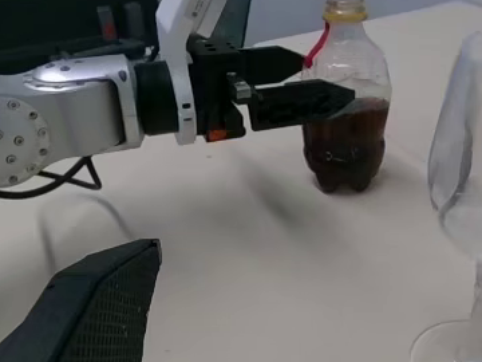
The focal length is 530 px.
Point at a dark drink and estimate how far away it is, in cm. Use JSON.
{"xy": [346, 145], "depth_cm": 40.1}
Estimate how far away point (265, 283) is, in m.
0.354
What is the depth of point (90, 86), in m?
0.311
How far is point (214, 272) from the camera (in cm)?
36.5
